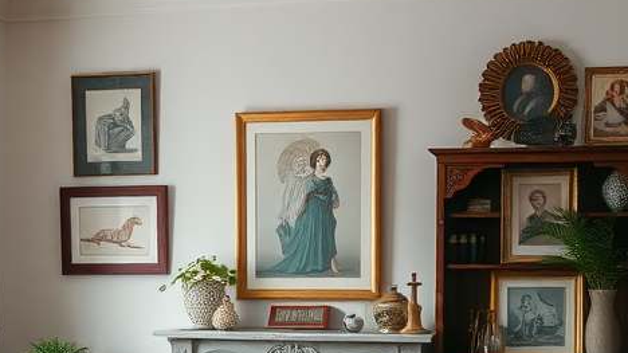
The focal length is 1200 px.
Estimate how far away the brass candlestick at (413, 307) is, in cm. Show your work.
Edges: (414, 272), (414, 334)
Real size ≈ 33.3 cm
Size in pixels = 334 - 272 = 62 px
Depth = focal length × real size / size in pixels = 1200 × 33.3 / 62 = 644.5 cm
